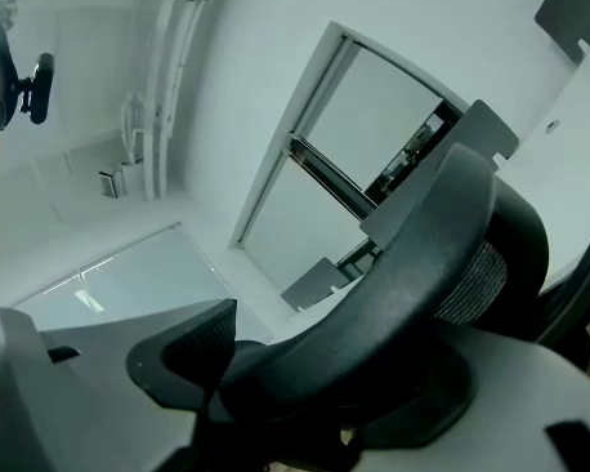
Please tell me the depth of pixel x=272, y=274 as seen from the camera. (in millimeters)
2043
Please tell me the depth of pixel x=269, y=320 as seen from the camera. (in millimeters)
1892
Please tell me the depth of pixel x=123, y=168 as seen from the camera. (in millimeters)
1600
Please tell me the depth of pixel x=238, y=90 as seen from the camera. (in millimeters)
1096
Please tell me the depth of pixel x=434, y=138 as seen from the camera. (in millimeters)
784
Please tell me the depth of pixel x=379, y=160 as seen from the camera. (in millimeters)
996
